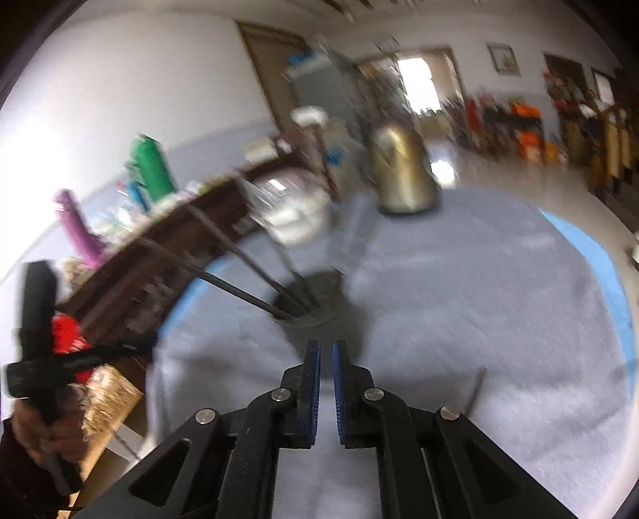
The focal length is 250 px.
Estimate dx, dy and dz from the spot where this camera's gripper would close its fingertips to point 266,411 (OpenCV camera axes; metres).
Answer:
(-0.019, 0.006, -0.059)

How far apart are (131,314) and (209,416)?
21.42 inches

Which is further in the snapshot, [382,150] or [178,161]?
[178,161]

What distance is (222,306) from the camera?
1.490 ft

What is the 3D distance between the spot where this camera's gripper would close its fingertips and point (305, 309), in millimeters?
120

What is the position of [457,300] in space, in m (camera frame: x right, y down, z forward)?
(0.176, 0.024, 0.288)

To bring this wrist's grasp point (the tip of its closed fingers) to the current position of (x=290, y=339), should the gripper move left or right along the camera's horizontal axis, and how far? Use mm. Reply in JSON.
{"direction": "left", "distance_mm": 32}

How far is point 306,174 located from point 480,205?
1.360 feet

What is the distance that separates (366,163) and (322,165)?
1412 mm

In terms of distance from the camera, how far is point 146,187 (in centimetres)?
73.2

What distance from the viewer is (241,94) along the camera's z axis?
1738 mm

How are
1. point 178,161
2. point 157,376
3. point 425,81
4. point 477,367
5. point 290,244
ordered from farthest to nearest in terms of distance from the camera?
point 425,81, point 178,161, point 290,244, point 157,376, point 477,367

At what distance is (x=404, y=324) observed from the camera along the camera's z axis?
28.9 cm

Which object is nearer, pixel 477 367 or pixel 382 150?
pixel 477 367

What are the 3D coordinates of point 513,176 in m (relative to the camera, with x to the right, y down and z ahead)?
(2.238, -1.238, 2.033)

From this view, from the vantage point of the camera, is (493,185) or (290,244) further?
(493,185)

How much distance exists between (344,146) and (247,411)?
8.412 ft

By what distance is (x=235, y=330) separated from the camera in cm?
38.2

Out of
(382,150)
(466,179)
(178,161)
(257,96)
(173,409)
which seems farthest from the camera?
(466,179)

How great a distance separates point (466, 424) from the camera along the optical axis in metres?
0.060

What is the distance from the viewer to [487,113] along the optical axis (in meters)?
2.470

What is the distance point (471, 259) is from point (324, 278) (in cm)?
25.1

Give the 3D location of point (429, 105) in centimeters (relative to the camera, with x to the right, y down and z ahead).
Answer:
(193.3, -320.5, 332.0)

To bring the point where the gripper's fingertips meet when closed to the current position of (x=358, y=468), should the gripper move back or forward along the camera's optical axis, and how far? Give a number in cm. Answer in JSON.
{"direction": "forward", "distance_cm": 4.0}

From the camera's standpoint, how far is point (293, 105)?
236.6 cm

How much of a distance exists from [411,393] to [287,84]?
3266 mm

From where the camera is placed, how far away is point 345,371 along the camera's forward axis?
0.096m
